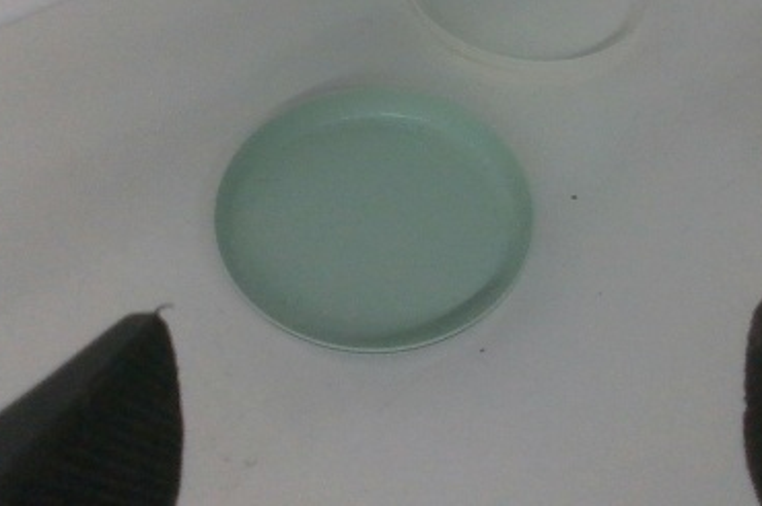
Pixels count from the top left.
The off-center distance of the green bowl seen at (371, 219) from the gripper centerline is 3.9 cm left.
For the fingertips to be even with the green bowl, the arm must advance 39.8 cm.
